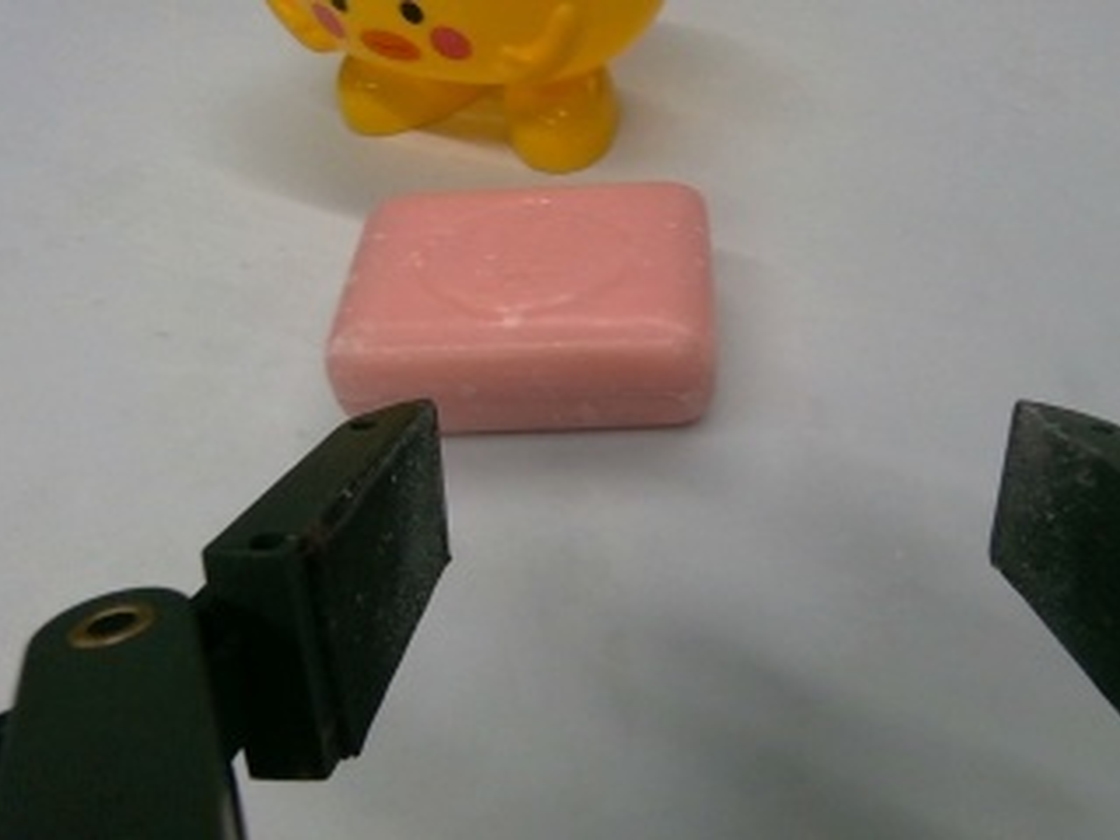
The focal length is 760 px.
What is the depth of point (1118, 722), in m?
0.13
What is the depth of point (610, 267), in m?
0.15
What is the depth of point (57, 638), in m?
0.06
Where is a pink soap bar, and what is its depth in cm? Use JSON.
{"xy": [526, 306], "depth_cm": 14.8}
